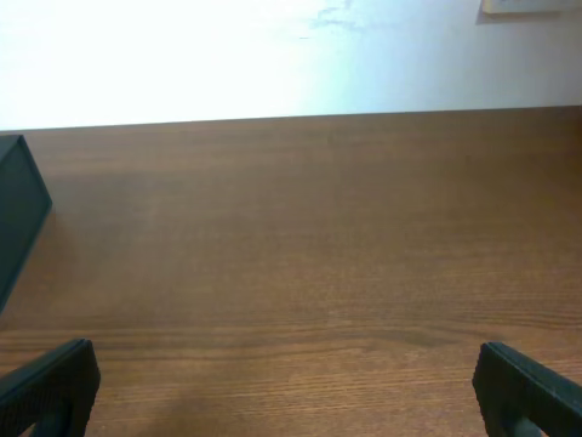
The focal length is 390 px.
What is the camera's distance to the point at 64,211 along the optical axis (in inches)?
16.24

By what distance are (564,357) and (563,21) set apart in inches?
20.79

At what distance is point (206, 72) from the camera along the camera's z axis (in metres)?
0.565

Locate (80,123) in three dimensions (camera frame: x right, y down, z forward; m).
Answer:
(-0.320, -0.145, 0.590)

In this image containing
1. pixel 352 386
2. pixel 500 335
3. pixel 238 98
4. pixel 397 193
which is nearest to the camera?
pixel 352 386

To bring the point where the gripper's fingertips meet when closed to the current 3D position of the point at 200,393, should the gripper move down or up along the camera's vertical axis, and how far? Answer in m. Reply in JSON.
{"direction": "down", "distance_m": 0.078}

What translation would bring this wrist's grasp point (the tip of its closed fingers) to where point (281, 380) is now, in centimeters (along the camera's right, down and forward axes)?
(-0.4, 7.2, 16.4)

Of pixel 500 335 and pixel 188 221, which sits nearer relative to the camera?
pixel 500 335

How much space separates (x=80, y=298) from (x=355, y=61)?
0.476 m

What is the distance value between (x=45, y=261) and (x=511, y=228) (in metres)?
0.442

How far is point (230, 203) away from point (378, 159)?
200mm

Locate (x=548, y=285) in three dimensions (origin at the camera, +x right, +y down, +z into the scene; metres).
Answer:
(0.213, 0.056, 0.326)

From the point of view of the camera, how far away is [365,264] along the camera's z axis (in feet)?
1.140

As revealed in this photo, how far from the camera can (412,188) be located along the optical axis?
1.466 feet

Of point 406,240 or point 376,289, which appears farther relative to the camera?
point 406,240

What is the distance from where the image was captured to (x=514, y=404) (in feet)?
0.263

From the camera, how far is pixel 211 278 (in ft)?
1.096

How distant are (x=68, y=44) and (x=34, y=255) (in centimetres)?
32.5

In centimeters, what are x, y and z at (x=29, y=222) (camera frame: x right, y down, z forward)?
(-25.1, 0.4, 37.1)

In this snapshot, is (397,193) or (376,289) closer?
(376,289)

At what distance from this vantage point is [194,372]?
0.264m

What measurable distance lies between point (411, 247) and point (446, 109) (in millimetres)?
365

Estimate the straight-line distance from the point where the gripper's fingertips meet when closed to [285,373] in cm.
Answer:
18.2

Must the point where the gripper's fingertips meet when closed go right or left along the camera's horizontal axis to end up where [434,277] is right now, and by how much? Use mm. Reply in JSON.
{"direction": "right", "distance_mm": 123}

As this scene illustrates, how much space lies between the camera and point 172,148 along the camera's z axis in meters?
0.529

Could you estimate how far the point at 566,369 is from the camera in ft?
0.870

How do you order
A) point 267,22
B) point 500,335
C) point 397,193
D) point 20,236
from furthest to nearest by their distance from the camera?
point 267,22 → point 397,193 → point 20,236 → point 500,335
